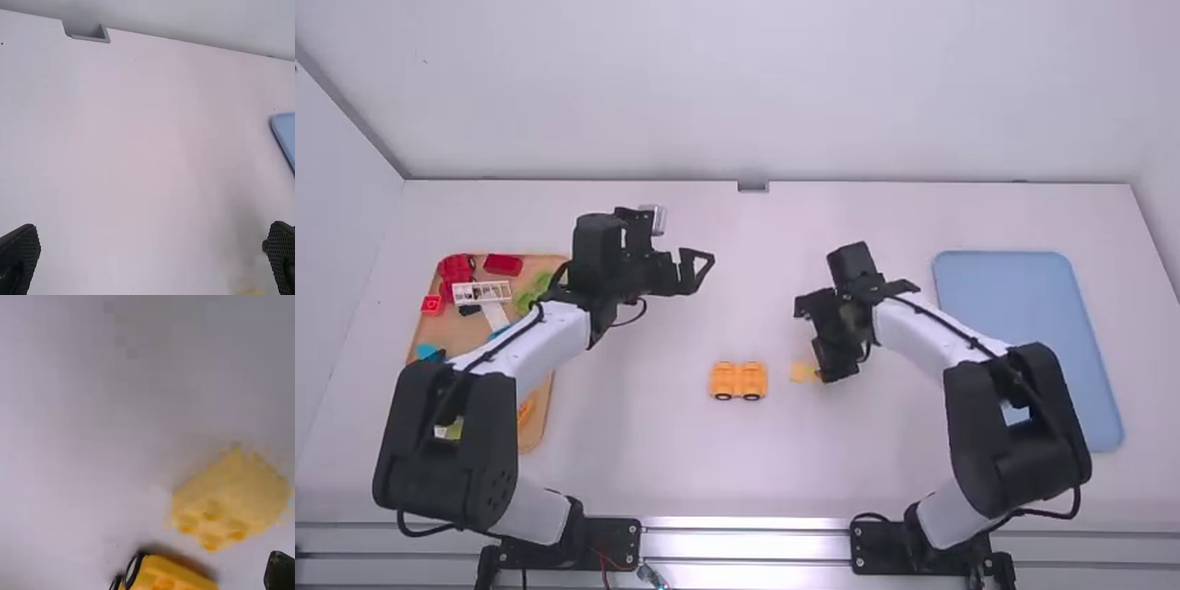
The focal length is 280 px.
The studded yellow block at [231, 499] lies to the gripper's right.
Ignoring sideways offset, the studded yellow block at [231, 499] is ahead of the fingertips along the approach axis by 0.03 m.
